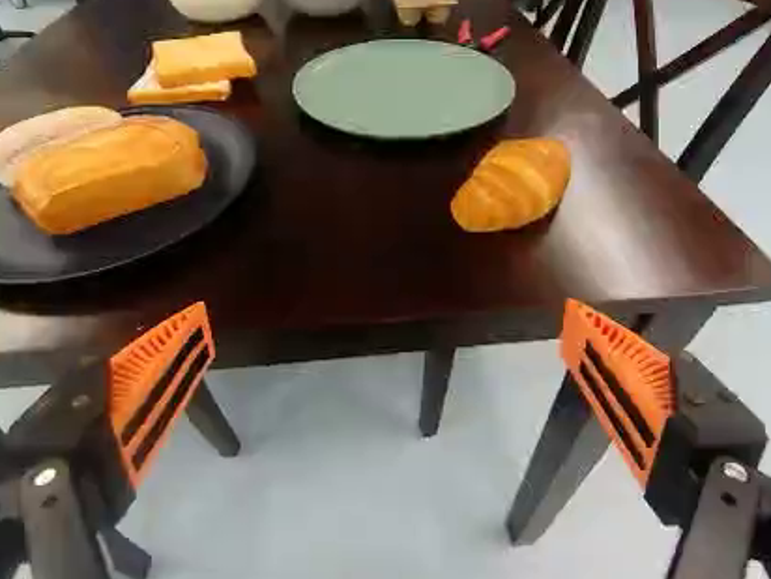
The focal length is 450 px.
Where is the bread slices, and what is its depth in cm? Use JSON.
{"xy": [201, 59], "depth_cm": 52.5}
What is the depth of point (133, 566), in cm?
71.4
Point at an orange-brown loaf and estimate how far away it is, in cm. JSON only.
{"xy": [111, 177], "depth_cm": 32.9}
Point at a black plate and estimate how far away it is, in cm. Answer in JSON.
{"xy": [229, 180], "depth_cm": 38.8}
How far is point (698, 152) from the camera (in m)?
0.649
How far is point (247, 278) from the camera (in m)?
0.314
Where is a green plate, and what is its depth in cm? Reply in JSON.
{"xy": [401, 94], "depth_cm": 52.1}
